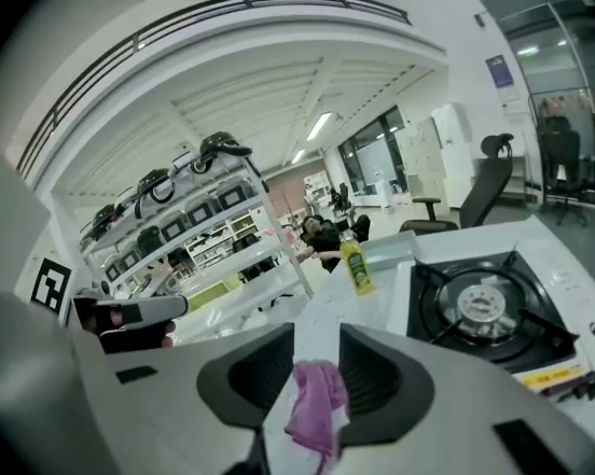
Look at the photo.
What's the additional depth of the point at (326, 171) compared with the point at (258, 309) (metres)?
Answer:
3.18
In the actual world, the point at (273, 178) is how far from the point at (258, 309) (metres)?
Answer:
4.43
How far does the point at (304, 169) lie from the point of view of this shot (metres)?
Answer:
5.45
